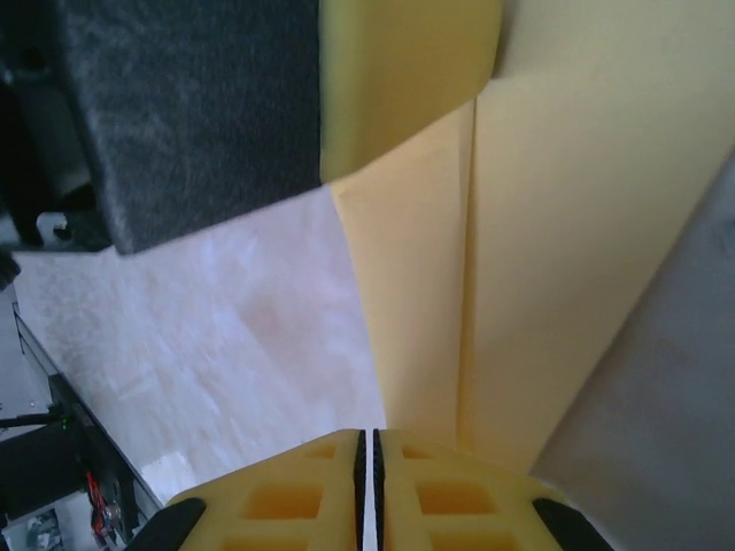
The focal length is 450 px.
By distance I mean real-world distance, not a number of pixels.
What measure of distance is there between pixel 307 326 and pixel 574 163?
8.9 cm

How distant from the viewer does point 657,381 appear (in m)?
0.073

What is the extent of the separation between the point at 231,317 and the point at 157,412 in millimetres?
125

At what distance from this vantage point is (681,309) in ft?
0.226

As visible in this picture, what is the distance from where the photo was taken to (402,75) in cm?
6.3

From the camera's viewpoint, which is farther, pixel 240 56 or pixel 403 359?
pixel 403 359

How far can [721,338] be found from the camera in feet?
0.217

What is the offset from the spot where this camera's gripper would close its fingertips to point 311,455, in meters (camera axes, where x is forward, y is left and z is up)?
(-0.015, 0.010, 0.005)

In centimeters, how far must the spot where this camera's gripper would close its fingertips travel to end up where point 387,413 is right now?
2.8

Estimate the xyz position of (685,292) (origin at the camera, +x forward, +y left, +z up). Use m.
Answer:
(0.068, -0.048, -0.002)

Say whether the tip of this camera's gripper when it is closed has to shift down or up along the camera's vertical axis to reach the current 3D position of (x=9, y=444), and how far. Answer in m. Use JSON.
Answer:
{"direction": "down", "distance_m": 0.095}

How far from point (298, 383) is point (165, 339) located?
4.28 inches

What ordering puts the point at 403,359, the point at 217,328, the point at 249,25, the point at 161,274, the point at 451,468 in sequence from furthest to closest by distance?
the point at 161,274 → the point at 217,328 → the point at 403,359 → the point at 451,468 → the point at 249,25

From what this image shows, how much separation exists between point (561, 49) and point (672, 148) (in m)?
0.024

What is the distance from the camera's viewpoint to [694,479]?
0.072 metres

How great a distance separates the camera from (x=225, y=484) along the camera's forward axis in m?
0.068

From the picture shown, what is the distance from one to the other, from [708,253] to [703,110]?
0.020 metres

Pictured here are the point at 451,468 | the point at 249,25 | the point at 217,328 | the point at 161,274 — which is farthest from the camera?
the point at 161,274

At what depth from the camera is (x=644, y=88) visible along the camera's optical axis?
0.067 meters

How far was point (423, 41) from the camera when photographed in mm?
62

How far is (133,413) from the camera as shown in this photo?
0.291 meters

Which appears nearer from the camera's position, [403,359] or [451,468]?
[451,468]

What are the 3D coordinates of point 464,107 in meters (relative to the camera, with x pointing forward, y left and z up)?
(0.087, -0.019, 0.034)

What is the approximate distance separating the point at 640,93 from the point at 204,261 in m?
0.154

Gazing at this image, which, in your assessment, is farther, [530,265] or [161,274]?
[161,274]

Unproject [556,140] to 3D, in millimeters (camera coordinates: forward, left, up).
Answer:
(77, -32, 24)

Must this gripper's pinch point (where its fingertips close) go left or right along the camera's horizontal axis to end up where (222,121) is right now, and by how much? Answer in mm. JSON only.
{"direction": "left", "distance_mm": 19}
